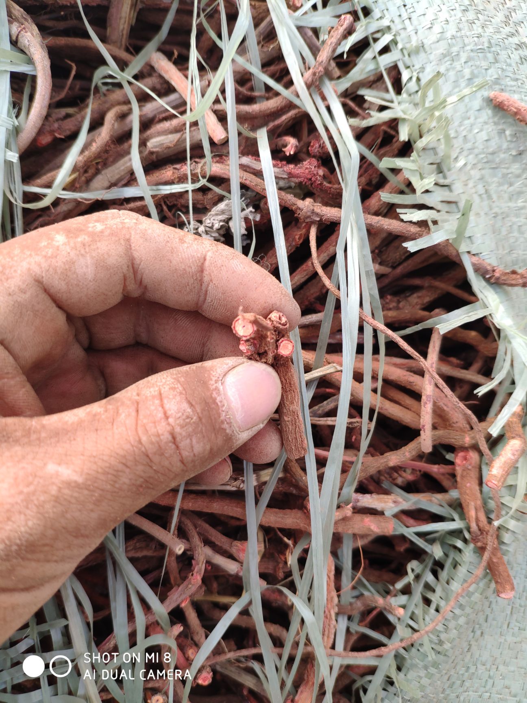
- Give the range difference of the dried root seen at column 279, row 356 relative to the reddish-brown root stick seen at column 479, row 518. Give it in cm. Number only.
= -2.1
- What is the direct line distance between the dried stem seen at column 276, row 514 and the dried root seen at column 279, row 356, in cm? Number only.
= 5.6
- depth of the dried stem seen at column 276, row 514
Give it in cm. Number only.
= 16.4
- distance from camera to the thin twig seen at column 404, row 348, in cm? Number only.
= 14.6
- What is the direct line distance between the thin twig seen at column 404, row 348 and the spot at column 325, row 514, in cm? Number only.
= 5.2
